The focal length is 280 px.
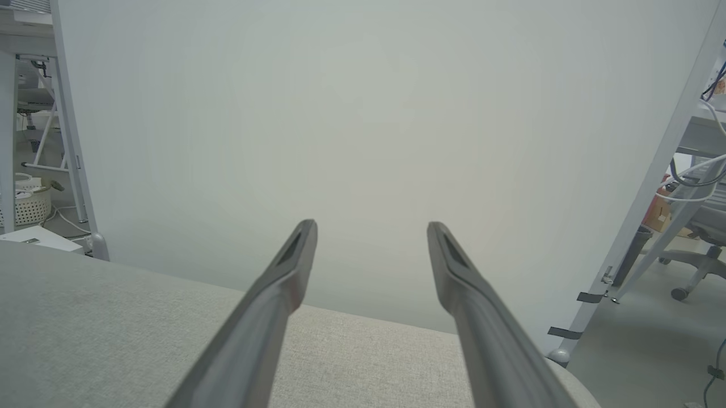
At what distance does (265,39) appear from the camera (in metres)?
0.498

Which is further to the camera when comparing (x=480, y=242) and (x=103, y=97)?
(x=103, y=97)

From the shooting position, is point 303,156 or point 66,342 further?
point 303,156

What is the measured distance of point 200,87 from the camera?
1.809 feet

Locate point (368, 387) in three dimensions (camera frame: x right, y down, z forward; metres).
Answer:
(0.009, 0.209, 0.312)

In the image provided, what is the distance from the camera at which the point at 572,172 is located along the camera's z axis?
0.467 m

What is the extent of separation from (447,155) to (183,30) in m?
0.556

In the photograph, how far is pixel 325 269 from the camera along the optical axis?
0.621 meters

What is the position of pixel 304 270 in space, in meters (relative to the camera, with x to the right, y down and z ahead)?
(-0.018, 0.022, 0.092)

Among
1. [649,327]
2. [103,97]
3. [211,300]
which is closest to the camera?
[211,300]

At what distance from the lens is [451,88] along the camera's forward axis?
0.464 metres

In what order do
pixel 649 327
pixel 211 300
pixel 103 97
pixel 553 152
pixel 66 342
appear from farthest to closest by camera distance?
pixel 649 327
pixel 103 97
pixel 553 152
pixel 211 300
pixel 66 342

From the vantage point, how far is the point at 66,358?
279 millimetres

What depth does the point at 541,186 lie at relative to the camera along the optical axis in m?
0.484

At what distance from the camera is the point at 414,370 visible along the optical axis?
0.345 meters

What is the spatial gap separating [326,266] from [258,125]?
0.328 metres

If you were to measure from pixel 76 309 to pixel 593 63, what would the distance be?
813 millimetres

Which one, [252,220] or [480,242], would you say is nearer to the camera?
[480,242]

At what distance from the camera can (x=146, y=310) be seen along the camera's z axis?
1.202ft

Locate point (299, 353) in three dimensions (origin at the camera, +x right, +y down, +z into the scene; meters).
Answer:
(-0.076, 0.187, 0.344)

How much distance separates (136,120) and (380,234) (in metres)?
0.596

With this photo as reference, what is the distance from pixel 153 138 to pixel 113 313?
1.351 ft

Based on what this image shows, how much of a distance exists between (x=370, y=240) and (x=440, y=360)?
0.856ft
